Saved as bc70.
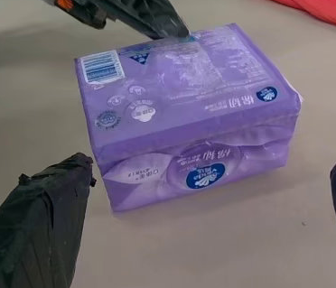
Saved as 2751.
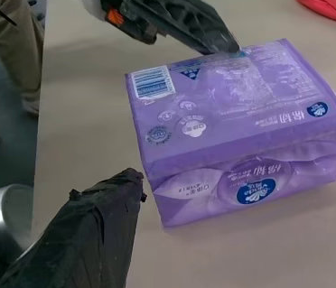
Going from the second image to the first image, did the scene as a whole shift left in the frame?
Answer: Yes.
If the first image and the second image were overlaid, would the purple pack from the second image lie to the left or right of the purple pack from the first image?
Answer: Right.
